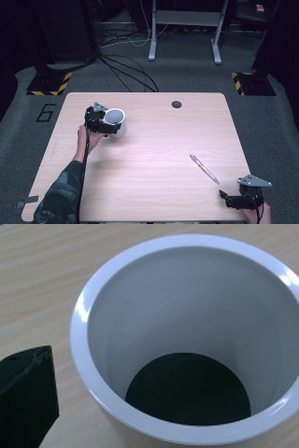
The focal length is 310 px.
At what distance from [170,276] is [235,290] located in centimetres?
2.9

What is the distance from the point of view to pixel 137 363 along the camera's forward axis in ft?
0.54

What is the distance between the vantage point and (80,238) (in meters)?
0.28

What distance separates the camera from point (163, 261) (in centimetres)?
13.0

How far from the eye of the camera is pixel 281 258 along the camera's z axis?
25.0cm

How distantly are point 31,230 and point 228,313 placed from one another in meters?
0.22

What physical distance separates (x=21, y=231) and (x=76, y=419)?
19.3 centimetres

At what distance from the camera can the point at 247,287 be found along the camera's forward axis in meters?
0.13

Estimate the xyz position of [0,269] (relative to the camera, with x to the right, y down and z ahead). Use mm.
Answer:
(-122, -55, 264)

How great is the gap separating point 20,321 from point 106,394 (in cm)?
16.0

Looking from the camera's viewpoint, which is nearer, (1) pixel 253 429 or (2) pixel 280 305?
(1) pixel 253 429

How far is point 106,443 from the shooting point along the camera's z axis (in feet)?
0.58

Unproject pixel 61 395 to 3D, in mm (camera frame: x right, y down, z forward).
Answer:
(-55, 38, 196)

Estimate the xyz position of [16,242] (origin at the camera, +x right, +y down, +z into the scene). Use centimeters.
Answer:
(-11.7, -8.3, 28.2)

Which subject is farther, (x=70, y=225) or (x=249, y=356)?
(x=70, y=225)

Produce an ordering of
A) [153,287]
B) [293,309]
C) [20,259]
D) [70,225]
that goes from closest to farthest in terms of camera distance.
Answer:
[293,309] → [153,287] → [20,259] → [70,225]

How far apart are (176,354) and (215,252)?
0.219 ft

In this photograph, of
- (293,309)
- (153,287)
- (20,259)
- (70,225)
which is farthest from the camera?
(70,225)

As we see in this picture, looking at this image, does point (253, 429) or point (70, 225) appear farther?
point (70, 225)

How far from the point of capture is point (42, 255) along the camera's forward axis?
271mm

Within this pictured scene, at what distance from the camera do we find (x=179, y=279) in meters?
0.14

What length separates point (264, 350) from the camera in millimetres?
127
